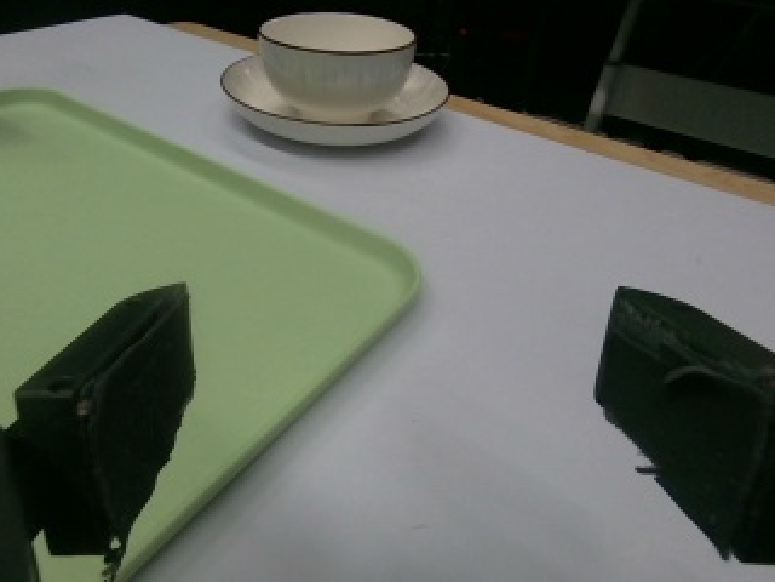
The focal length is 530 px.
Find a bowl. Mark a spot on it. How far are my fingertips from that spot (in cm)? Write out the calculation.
Where the fingertips would meet: pixel (384, 321), depth: about 11.2 cm
Bowl: pixel (337, 54), depth: about 34.0 cm
Forward = object depth - fingertip depth = 34.0 - 11.2 = 22.8 cm
Right of the fingertips: about -1.2 cm
Down from the fingertips: about -15.9 cm
Distance = sqrt(forward^2 + right^2 + down^2) = sqrt(22.8^2 + (-1.2)^2 + (-15.9)^2) = 27.8 cm
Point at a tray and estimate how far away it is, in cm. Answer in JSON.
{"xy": [20, 212], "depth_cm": 29.8}
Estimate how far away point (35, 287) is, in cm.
24.9
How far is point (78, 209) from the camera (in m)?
0.30
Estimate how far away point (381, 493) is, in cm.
18.0
